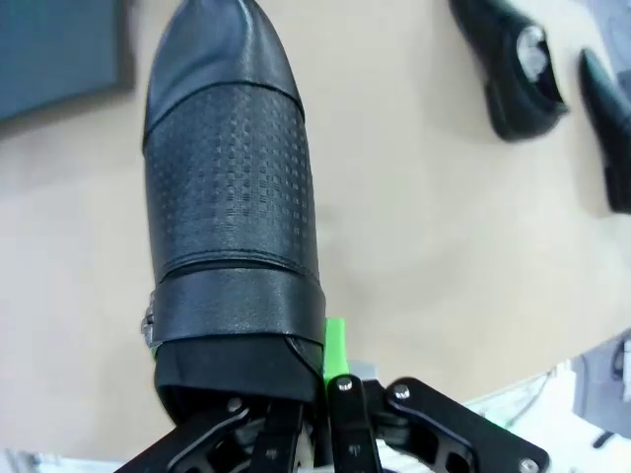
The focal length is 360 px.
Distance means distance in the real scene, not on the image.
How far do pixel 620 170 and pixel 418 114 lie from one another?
338 millimetres

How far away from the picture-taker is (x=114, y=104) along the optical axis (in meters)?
0.317

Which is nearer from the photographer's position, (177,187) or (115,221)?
(177,187)

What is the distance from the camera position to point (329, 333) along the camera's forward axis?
134mm

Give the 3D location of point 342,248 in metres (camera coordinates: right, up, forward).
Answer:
(0.025, -0.006, 0.361)

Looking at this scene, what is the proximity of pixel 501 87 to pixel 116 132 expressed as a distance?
42.0 centimetres

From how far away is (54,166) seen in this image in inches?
12.07

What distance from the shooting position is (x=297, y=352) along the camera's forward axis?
0.105 meters

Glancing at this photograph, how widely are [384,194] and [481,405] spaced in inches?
17.10

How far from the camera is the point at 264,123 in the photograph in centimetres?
12.2

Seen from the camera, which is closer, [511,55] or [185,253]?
[185,253]

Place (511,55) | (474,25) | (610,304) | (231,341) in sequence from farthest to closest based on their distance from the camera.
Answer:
(610,304) → (474,25) → (511,55) → (231,341)

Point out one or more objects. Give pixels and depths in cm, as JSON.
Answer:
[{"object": "stand", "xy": [60, 49], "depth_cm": 23.8}, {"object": "held shoe", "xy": [227, 178], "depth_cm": 11.3}, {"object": "table", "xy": [444, 247], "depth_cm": 38.0}]

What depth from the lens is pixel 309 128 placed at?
0.352 meters

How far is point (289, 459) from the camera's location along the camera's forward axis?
75 millimetres

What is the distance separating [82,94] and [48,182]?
0.114 m

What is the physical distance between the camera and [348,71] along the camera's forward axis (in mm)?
357

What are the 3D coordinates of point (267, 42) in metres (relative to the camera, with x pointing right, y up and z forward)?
(-0.021, 0.082, 0.131)
